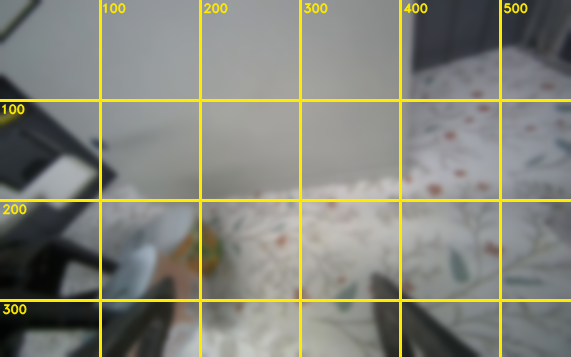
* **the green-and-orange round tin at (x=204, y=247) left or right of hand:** left
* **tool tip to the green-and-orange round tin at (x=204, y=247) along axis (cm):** 14.5
